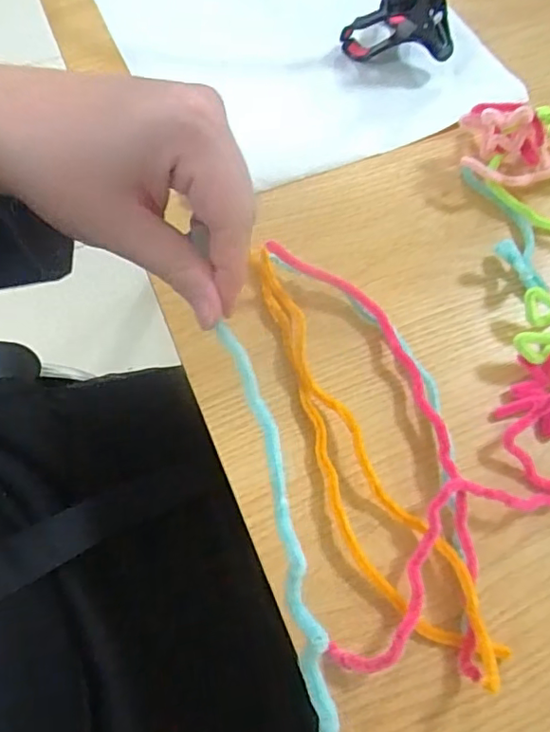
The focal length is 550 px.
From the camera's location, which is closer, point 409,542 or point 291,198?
point 409,542

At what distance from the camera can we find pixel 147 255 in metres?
0.23

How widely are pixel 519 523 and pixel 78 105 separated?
0.978 feet

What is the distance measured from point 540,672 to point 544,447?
118 millimetres

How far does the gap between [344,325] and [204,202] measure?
0.16 m

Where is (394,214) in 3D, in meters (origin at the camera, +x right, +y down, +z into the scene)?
(0.084, -0.107, 0.386)

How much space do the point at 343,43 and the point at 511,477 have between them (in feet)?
1.17

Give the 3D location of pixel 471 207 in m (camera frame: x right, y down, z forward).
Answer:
(0.140, -0.113, 0.388)

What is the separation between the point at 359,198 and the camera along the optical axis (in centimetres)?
39.1

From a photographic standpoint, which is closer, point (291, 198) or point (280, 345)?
point (280, 345)

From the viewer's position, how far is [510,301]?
1.178ft

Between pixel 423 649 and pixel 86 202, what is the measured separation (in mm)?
263

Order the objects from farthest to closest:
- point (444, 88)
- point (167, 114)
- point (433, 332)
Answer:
point (444, 88) > point (433, 332) > point (167, 114)

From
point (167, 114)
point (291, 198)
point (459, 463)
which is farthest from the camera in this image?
point (291, 198)

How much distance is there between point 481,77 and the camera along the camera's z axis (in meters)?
0.44

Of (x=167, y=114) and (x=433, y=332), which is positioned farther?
(x=433, y=332)

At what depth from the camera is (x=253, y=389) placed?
0.740 ft

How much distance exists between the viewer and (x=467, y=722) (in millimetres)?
269

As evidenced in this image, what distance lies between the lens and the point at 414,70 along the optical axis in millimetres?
441

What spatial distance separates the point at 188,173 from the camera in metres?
0.20

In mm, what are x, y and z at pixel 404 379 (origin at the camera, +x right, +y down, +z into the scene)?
(79, 8, 337)

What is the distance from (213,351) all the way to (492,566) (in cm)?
19.9

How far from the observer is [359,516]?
0.30 meters
